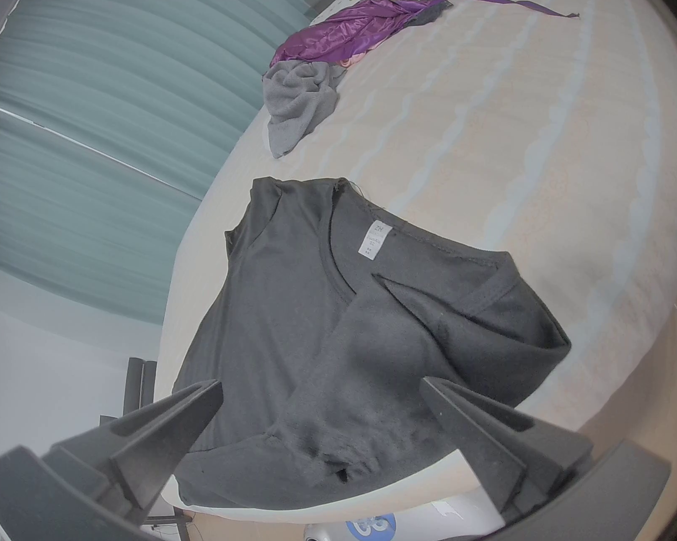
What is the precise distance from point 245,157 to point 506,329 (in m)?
0.838

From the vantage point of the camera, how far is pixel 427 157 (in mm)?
171

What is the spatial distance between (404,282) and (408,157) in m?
0.120

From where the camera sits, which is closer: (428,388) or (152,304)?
(428,388)

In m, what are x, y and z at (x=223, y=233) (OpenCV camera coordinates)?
(-0.292, -0.097, 0.504)

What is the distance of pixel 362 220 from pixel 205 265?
526 millimetres

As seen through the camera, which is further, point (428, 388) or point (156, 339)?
point (156, 339)

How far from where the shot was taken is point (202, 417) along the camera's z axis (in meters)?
0.064

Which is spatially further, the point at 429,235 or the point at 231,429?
the point at 231,429

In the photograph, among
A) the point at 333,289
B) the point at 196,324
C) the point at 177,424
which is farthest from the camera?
the point at 196,324

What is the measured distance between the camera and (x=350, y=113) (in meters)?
0.280

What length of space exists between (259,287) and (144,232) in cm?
185.1

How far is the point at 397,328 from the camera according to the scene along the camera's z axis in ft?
0.422

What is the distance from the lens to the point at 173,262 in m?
1.618

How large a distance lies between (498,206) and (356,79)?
1.185 feet

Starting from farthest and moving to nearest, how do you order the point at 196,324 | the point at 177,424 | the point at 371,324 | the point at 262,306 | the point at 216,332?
the point at 196,324 > the point at 216,332 > the point at 262,306 > the point at 371,324 > the point at 177,424

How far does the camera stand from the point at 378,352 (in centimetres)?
13.1

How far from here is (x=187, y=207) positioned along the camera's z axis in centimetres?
139.3

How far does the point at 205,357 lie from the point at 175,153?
1532mm

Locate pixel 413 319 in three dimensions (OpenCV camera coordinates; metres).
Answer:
(0.045, 0.028, 0.124)

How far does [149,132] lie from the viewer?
960 millimetres

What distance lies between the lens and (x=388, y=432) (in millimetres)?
107

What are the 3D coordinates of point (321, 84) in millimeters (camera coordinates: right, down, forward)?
(-24, -341, 323)
